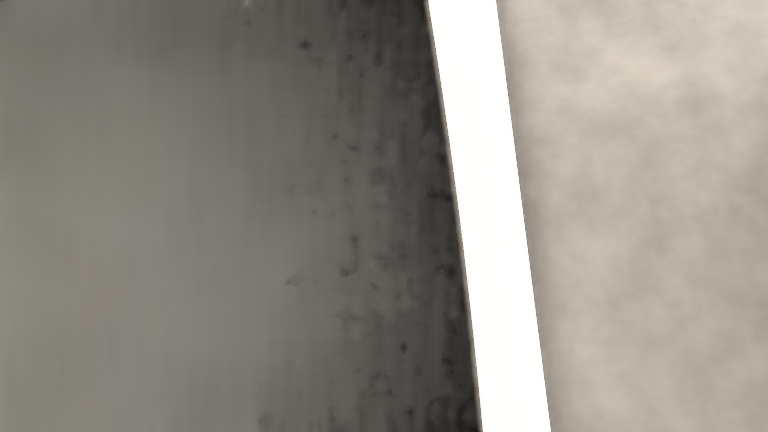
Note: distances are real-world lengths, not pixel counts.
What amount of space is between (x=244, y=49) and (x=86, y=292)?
0.271 feet

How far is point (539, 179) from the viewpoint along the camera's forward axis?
0.888m

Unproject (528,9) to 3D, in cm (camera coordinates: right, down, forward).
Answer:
(24.3, -34.8, 101.8)

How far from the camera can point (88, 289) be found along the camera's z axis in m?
0.087

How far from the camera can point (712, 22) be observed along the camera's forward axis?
91.9cm

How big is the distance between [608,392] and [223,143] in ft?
2.395

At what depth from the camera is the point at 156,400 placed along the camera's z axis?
99 mm

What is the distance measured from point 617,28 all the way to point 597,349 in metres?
0.513

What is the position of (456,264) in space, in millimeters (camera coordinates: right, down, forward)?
(62, 42, 520)

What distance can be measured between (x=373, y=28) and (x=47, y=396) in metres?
0.259

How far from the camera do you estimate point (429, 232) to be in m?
0.398

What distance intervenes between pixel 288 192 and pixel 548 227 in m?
0.736

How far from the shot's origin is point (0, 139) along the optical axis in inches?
2.97

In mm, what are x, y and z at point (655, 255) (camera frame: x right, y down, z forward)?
(360, 52, 801)

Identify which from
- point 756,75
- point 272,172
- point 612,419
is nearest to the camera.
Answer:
point 272,172

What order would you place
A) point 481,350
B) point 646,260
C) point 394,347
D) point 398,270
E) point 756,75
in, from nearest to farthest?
point 481,350 → point 394,347 → point 398,270 → point 646,260 → point 756,75

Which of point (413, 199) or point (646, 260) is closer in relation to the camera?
point (413, 199)

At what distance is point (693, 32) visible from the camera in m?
0.920

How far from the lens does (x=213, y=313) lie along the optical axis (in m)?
0.120

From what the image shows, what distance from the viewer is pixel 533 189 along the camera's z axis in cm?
88.4

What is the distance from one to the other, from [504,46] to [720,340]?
1.798 ft

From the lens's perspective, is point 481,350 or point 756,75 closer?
point 481,350
